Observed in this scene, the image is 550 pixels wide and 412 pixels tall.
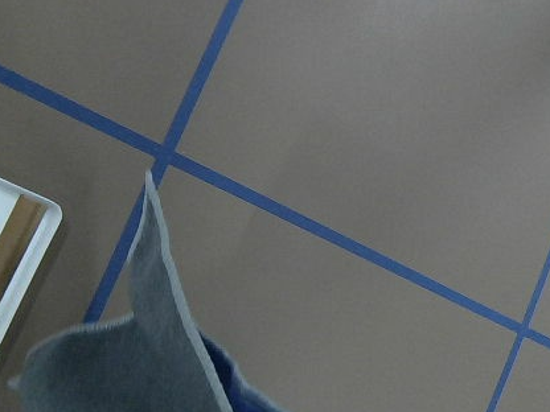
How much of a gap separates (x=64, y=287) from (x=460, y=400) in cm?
38.5

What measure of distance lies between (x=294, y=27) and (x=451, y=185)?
0.20m

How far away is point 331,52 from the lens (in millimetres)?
495

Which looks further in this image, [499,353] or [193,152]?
[499,353]

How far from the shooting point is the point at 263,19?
470 mm

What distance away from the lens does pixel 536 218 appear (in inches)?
23.76

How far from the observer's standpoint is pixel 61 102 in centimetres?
41.6

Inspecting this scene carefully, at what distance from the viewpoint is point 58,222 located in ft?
1.37

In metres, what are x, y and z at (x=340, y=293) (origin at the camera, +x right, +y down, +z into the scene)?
(0.056, 0.075, 0.518)

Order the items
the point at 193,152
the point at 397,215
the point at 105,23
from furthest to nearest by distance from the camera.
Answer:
1. the point at 397,215
2. the point at 193,152
3. the point at 105,23

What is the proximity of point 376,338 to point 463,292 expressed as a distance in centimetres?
10.2

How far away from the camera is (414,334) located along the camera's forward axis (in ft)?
1.82

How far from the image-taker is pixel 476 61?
21.89 inches

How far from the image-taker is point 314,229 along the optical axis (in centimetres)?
50.3

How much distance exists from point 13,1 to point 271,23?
0.18 m

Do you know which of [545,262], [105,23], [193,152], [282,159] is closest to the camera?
[105,23]

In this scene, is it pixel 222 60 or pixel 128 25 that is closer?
pixel 128 25

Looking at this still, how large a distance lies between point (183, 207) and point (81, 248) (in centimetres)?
7.7

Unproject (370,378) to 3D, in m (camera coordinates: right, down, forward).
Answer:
(0.085, 0.153, 0.539)

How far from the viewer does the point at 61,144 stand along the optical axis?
1.373ft

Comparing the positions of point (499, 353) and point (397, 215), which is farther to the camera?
point (499, 353)

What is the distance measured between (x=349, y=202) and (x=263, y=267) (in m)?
0.09

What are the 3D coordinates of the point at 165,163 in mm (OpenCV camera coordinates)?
(-79, -31, 448)
